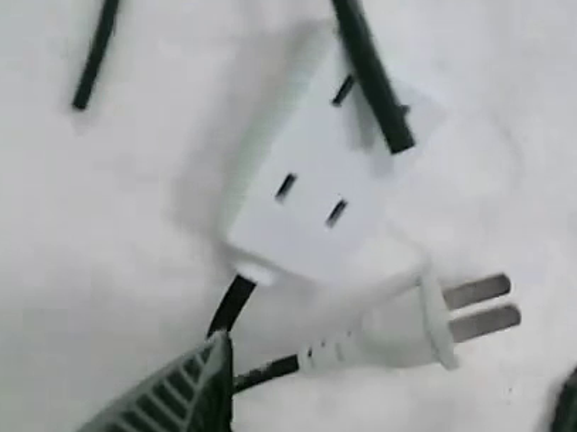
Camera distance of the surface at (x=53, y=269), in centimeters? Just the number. 14.8
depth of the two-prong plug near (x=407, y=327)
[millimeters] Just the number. 156
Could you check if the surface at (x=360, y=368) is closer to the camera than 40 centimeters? yep
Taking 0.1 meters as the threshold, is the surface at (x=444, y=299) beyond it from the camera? yep
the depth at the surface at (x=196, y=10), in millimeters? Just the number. 130
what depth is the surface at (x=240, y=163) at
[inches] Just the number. 5.6
